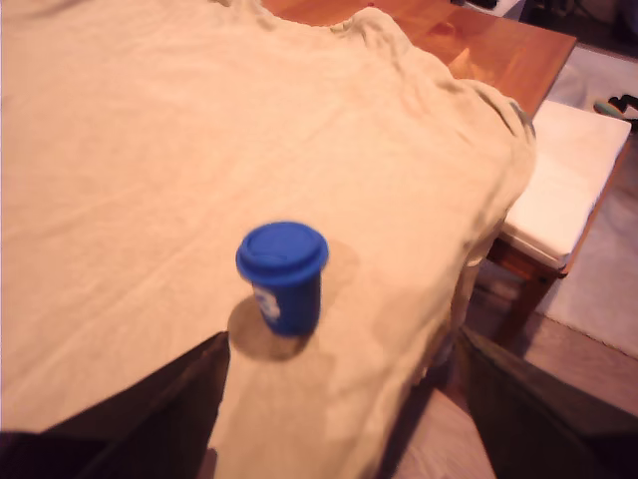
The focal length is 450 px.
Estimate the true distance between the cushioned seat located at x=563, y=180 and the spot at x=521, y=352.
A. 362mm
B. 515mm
B.
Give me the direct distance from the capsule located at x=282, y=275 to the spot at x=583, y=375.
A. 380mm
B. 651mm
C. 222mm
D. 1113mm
D.
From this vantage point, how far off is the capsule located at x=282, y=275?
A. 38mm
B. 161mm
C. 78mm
B.
